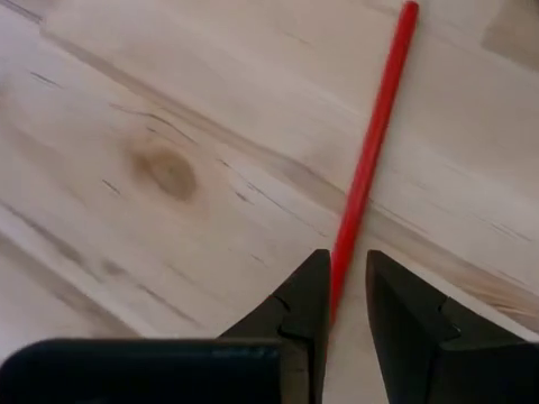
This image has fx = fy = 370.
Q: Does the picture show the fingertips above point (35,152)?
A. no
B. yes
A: A
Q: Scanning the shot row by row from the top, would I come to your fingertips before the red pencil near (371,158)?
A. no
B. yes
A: A
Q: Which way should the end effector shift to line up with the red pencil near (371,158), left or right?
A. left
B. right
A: B
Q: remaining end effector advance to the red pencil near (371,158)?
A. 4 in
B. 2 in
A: B
